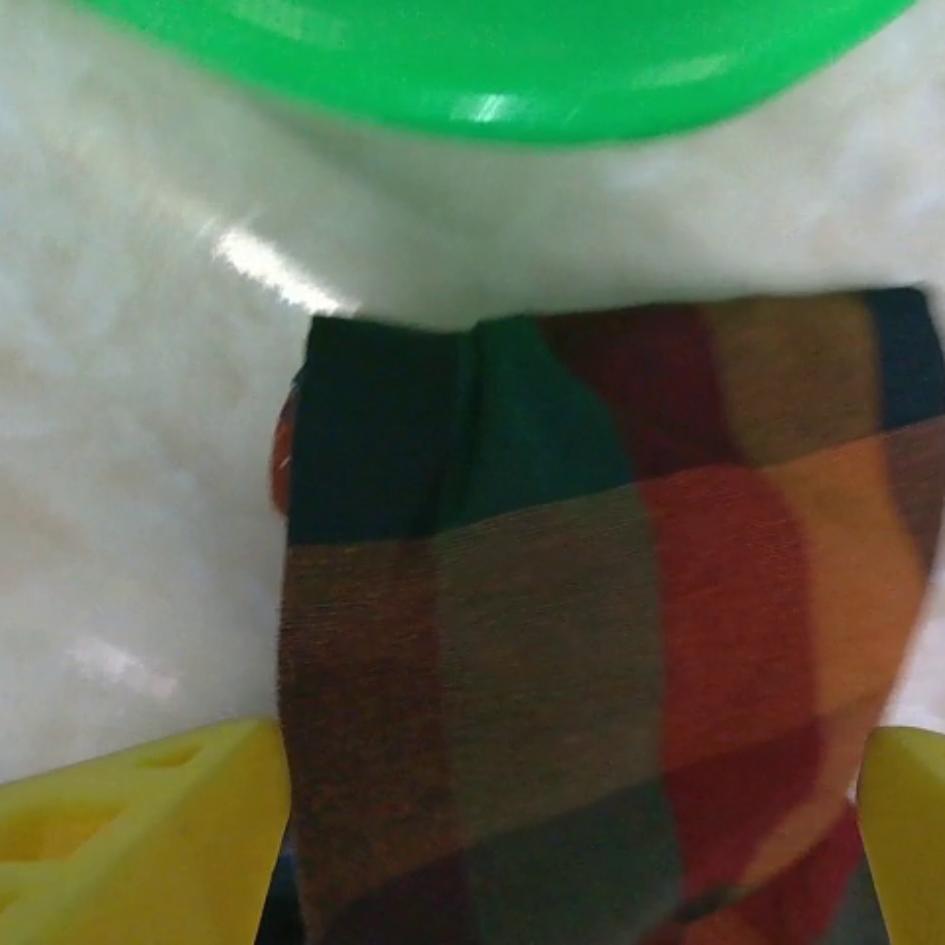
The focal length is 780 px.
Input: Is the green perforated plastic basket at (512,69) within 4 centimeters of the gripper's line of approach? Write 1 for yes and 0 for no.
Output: 0
